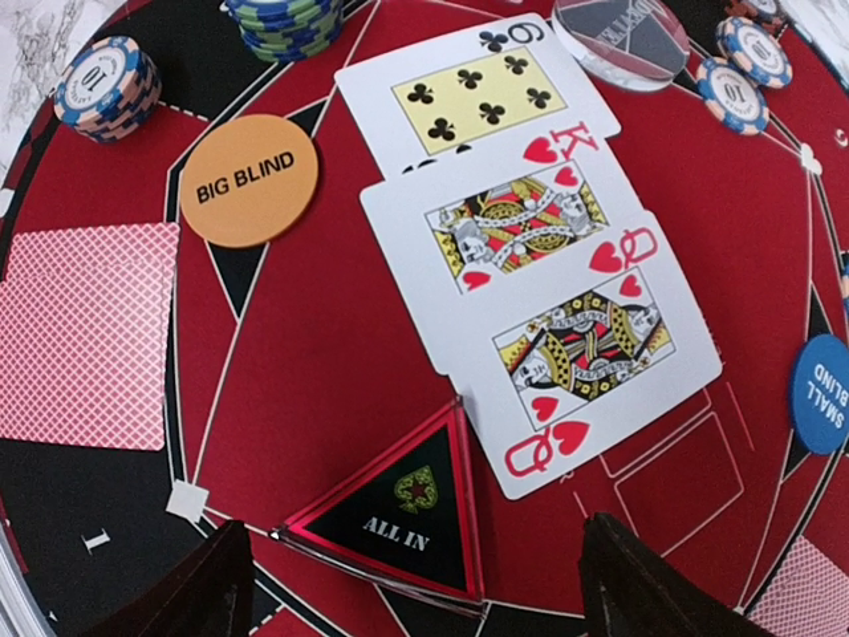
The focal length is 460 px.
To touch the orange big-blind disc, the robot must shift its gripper 54 millimetres left, 65 millimetres up and 81 millimetres forward.
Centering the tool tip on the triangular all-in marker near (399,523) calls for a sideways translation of 5 millimetres left.
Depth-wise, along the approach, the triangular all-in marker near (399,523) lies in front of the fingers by 22 millimetres.
